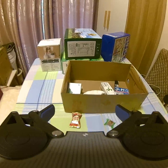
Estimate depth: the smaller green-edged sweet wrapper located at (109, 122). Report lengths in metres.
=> 0.362 m.
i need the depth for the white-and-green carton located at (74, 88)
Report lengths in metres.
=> 0.422 m.
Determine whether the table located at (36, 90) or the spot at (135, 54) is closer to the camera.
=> The table located at (36, 90).
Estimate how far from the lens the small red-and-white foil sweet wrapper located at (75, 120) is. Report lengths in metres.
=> 0.362 m.
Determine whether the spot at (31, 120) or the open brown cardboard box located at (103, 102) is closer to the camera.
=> The spot at (31, 120).
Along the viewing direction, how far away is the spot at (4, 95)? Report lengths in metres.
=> 0.752 m.
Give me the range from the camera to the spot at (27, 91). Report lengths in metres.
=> 0.474 m.
